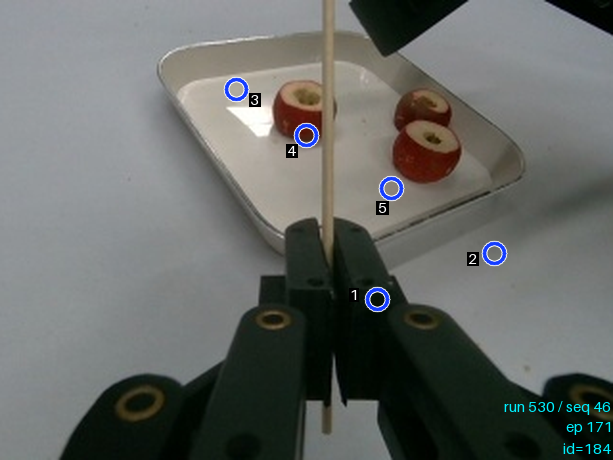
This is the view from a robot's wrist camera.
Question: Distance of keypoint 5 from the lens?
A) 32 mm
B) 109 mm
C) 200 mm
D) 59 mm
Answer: C

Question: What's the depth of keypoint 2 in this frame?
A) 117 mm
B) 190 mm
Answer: B

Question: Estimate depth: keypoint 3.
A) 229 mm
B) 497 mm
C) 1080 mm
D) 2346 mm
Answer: A

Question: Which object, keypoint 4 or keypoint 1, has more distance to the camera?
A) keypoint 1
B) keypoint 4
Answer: B

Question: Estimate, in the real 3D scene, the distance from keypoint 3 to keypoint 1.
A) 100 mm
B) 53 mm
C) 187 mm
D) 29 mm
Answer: C

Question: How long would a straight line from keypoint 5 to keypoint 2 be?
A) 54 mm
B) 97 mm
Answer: A

